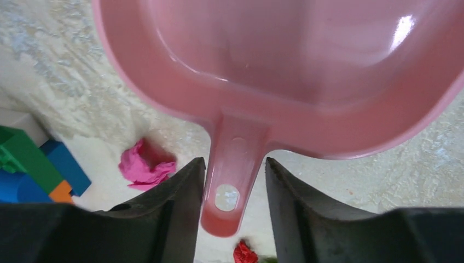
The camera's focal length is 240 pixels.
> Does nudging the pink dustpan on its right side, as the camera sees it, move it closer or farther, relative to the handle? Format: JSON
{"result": "closer"}
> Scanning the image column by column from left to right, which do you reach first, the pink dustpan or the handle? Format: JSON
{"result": "the handle"}
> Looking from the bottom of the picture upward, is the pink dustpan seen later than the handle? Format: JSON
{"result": "yes"}
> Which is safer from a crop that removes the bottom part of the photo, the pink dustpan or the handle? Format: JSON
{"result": "the pink dustpan"}
